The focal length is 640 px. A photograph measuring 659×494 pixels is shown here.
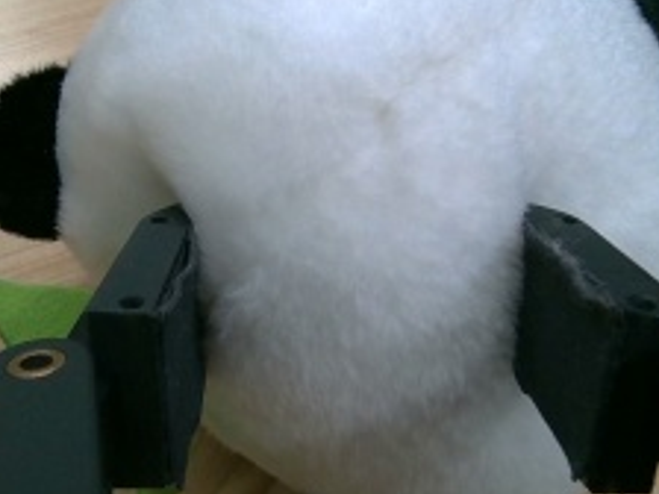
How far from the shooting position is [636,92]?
0.397 ft

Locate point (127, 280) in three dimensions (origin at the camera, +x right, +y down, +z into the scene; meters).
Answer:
(-0.026, 0.004, 0.079)

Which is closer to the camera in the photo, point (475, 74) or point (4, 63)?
point (475, 74)

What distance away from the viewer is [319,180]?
0.343ft

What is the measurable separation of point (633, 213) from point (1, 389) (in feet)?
0.305

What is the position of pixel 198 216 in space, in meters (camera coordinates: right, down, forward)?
(-0.020, -0.005, 0.095)

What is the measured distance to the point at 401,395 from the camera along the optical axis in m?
0.111

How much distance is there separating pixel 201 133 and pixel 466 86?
0.045m

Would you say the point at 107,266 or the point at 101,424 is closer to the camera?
the point at 101,424

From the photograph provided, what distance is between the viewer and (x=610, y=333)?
0.073m

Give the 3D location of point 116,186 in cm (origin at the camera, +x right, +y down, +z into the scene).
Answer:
(-3.7, -1.0, 10.8)

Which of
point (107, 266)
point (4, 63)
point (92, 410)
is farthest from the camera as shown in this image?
point (4, 63)

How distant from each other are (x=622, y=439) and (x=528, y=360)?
20 mm

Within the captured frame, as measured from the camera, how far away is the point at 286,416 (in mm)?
103

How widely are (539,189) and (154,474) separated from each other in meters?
0.069

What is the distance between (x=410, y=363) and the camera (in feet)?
0.358

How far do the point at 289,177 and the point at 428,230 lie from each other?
0.96 inches

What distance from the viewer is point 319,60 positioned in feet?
0.337

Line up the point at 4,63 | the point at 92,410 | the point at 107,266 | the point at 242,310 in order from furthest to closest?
the point at 4,63
the point at 107,266
the point at 242,310
the point at 92,410

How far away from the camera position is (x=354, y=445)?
0.374 feet

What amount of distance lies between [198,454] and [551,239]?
10.1 centimetres

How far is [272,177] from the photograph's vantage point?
0.105 meters

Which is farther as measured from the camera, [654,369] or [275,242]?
[275,242]
